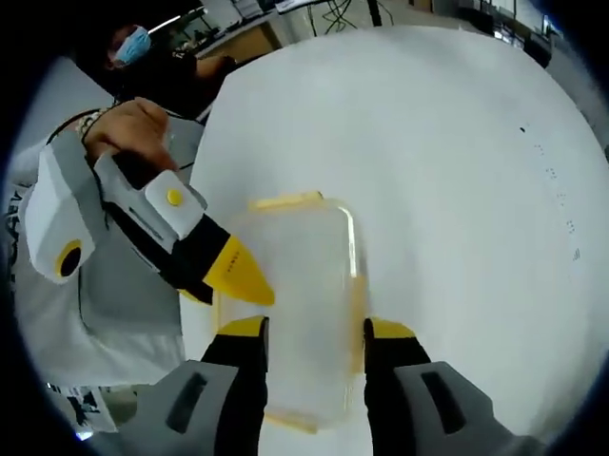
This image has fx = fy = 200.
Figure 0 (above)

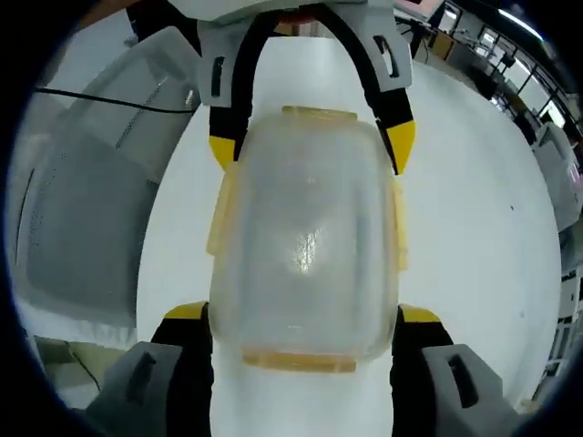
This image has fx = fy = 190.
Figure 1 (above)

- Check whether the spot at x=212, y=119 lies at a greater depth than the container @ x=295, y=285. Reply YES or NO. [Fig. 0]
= YES.
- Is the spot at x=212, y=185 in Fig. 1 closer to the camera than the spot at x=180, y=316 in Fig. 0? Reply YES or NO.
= YES.
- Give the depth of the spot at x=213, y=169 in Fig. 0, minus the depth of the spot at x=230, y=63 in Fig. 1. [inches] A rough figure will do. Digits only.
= 9
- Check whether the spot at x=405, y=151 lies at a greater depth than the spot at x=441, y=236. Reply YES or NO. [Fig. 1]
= NO.
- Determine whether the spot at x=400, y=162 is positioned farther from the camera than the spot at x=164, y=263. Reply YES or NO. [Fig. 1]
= NO.
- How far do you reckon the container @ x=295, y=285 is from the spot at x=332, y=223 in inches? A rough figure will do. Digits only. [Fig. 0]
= 3
